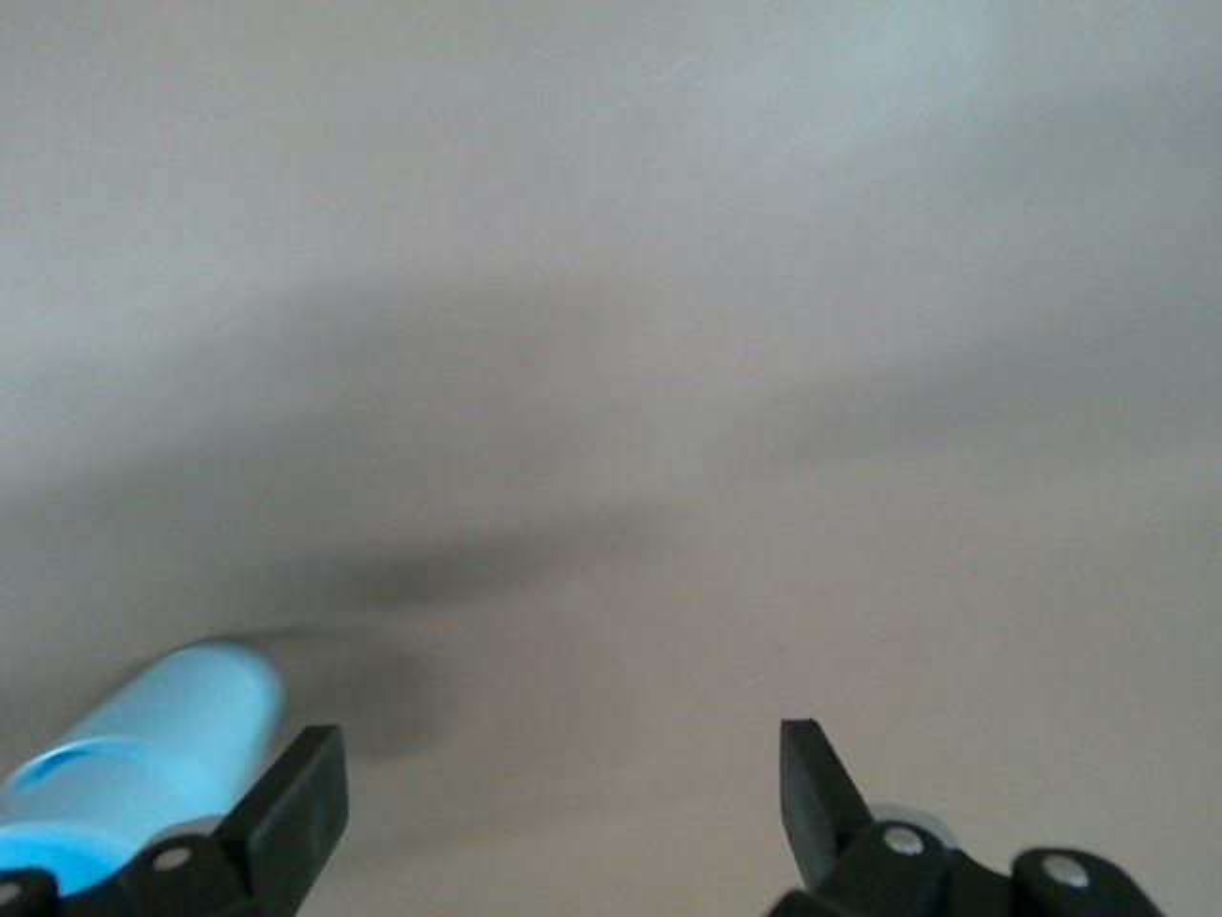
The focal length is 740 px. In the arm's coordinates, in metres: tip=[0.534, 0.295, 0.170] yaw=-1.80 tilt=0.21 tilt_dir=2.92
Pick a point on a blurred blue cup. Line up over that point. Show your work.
Blurred blue cup: pixel (144, 763)
Going straight down, the gripper lands at: (586, 470)
Error right in the image ~ -0.154 m
Error up in the image ~ -0.073 m
Image right, in the arm's axes = (cos(yaw), sin(yaw)) = (cos(-1.80), sin(-1.80)) = (-0.227, -0.974)
Image up, in the arm's axes = (-sin(yaw), cos(yaw)) = (0.974, -0.227)
Move = error right * image right + error up * image up = -0.154 * (-0.227, -0.974) + (-0.073) * (0.974, -0.227) = (-0.036, 0.167) m
Goal = tip + move = (0.534, 0.295) + (-0.036, 0.167) = (0.498, 0.462) m
Distance to move = sqrt((-0.036)**2 + 0.167**2) = 0.171 m
Lined up before moving (within 0.02 m)? 0.171 >= 0.02, so no
